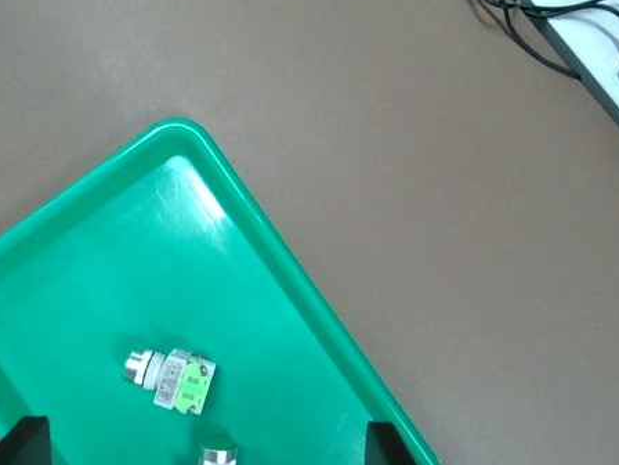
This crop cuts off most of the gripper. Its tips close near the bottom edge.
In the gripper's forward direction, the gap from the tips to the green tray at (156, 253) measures 0.246 m.
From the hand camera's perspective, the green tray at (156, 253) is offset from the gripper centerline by 0.037 m up.
